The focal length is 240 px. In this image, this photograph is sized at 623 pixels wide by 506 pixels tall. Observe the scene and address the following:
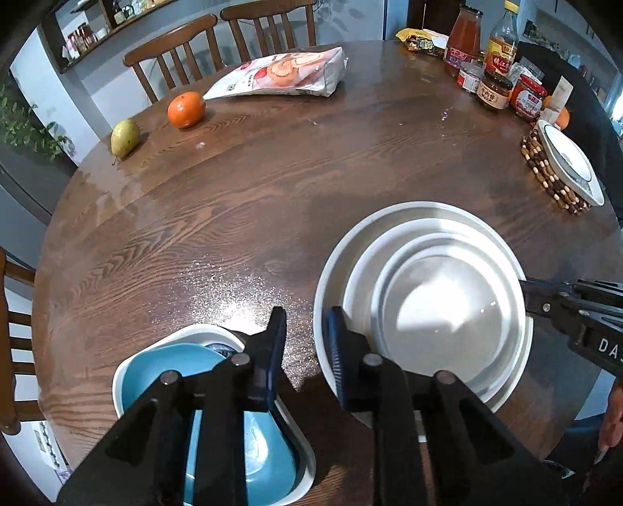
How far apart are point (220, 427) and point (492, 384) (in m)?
0.130

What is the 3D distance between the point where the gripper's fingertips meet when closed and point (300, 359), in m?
0.051

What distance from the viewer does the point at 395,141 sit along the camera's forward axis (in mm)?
243

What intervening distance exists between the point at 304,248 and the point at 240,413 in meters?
0.149

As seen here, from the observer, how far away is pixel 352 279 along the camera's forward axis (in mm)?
123

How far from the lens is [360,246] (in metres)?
0.132

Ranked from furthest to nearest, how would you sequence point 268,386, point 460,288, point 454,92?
point 454,92
point 460,288
point 268,386

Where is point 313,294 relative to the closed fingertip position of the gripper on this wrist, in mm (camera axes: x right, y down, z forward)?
(1, -5, 49)

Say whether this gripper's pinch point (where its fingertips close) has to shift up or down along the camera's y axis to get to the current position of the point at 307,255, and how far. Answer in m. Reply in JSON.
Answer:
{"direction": "up", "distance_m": 0.034}

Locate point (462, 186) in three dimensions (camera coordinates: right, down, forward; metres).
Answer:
(0.160, -0.073, 0.212)

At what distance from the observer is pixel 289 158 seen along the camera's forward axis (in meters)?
0.240

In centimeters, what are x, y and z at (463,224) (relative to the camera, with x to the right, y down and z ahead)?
(9.5, -1.9, 12.8)

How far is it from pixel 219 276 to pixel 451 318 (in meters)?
0.177

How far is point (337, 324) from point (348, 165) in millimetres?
179

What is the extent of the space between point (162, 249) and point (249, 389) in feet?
0.646

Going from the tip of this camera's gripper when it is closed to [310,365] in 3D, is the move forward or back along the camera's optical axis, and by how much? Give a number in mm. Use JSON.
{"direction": "forward", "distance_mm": 27}

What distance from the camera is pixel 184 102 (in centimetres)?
25.6

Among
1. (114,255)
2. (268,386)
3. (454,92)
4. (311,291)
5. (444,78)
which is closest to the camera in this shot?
(268,386)

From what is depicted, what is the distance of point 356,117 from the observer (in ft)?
0.874

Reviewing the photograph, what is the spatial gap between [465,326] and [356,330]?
0.072 metres

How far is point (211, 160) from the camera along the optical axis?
0.252 m

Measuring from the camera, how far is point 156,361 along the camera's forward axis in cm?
13.6

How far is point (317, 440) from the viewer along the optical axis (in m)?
0.133

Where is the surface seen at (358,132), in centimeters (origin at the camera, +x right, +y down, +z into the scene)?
(5.3, -14.3, 25.2)

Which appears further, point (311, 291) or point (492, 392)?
point (311, 291)

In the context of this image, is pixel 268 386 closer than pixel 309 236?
Yes

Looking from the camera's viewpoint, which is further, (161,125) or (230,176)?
(161,125)
